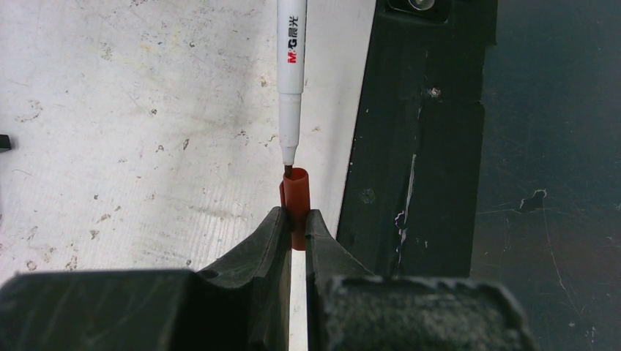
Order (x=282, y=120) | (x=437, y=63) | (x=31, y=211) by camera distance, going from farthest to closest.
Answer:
(x=437, y=63), (x=31, y=211), (x=282, y=120)

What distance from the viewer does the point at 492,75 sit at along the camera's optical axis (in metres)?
0.341

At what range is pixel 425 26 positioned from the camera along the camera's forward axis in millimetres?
342

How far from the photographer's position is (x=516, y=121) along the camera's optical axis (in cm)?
33.5

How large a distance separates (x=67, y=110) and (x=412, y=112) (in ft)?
1.100

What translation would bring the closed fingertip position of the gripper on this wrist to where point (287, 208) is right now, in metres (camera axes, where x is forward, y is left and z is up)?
(-0.012, 0.004, 0.004)

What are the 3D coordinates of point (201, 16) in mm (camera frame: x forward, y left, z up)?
(322, 110, 167)

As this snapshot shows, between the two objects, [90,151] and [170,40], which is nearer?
[90,151]

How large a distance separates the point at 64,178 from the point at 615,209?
1.797ft

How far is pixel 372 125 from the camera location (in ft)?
1.050

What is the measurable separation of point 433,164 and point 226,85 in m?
0.221

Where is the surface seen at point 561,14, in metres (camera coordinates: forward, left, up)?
(0.362, -0.292, 0.191)

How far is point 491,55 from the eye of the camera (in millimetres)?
345

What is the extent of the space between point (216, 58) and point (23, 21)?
0.614 feet

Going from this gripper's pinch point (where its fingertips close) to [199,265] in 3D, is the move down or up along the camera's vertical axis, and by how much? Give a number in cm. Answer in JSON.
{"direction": "down", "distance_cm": 6.1}

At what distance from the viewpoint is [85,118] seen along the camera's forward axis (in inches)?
11.62

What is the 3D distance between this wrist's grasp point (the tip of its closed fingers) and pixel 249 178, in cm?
16.1

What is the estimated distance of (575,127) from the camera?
1.115 ft

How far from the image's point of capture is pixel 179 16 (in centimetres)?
32.0

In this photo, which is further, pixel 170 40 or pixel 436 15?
pixel 436 15

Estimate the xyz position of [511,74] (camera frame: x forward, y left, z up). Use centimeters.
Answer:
(34.3, -22.2, 11.5)

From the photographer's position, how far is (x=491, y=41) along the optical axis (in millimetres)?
348

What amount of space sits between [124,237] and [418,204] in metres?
0.276

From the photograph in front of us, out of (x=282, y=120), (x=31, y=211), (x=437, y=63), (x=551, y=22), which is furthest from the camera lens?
(x=551, y=22)

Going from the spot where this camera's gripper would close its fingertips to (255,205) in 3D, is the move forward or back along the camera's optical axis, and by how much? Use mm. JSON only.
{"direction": "forward", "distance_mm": 148}

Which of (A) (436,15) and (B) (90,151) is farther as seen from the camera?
(A) (436,15)

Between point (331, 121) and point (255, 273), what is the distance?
25.8 cm
